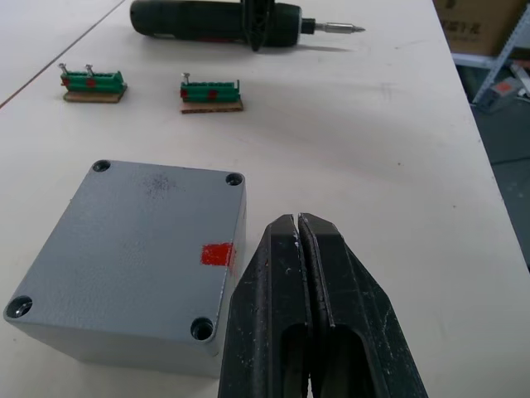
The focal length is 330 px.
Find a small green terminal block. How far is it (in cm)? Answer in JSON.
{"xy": [87, 86], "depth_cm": 26.5}
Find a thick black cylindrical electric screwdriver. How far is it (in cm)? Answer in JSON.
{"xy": [258, 22], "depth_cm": 30.4}
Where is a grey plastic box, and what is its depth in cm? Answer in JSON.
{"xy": [127, 286], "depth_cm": 11.3}
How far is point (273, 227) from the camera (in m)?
0.082
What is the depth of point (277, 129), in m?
0.257
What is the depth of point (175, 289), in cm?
11.2
